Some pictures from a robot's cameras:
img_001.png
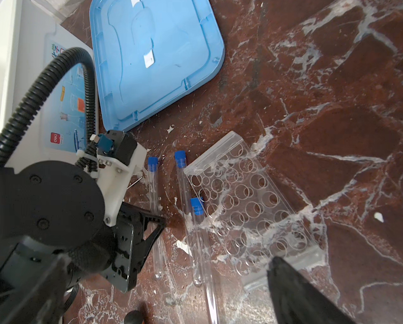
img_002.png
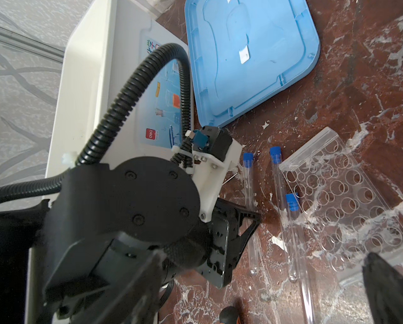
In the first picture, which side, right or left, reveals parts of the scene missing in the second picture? right
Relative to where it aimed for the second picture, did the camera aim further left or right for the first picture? right
